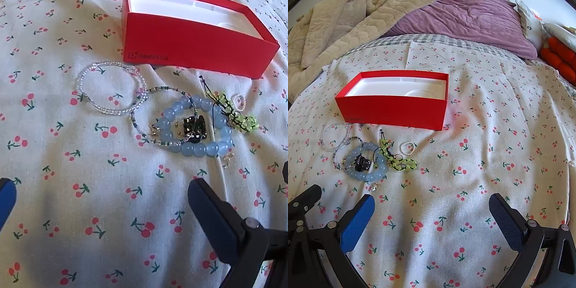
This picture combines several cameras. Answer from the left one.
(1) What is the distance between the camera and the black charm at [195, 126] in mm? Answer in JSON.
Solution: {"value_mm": 179}
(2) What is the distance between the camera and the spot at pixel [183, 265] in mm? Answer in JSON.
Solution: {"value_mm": 137}
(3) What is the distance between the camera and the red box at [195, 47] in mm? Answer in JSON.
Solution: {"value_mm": 181}
